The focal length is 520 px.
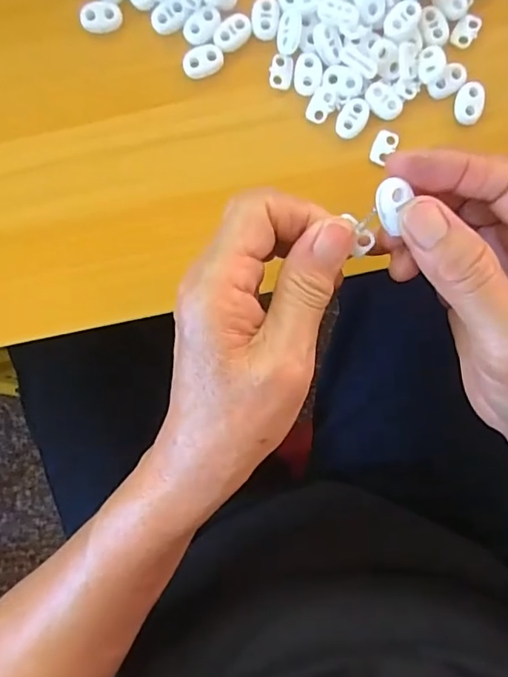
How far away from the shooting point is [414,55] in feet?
0.93

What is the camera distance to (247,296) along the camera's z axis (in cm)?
20.2

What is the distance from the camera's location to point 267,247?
207 millimetres

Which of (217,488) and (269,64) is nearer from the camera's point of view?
(217,488)

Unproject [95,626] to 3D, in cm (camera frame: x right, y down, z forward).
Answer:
(-7.4, 13.4, 24.1)

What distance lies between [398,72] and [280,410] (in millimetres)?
205

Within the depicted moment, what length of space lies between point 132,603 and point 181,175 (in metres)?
0.23

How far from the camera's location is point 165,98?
29.3cm

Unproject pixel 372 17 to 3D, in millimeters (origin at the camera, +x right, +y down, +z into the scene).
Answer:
(64, -174, 280)

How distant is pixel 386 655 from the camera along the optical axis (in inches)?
9.56

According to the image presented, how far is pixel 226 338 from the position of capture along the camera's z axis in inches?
7.78

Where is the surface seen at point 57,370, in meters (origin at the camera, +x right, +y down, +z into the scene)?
(-0.156, 0.026, 0.410)

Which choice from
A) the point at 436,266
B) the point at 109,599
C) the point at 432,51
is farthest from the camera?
the point at 432,51

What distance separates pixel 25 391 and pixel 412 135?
345 mm

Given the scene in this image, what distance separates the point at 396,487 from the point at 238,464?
19.7 centimetres

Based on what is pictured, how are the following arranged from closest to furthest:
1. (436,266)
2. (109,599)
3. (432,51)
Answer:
(436,266) → (109,599) → (432,51)

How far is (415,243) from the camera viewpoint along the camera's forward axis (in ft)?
0.65

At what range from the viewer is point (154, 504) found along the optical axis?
221 mm

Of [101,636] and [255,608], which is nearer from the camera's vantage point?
[101,636]

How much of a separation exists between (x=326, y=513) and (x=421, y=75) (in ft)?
0.95

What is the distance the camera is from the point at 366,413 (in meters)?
0.39

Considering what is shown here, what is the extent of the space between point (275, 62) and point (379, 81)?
5.9 cm

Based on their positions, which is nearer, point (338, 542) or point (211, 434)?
point (211, 434)
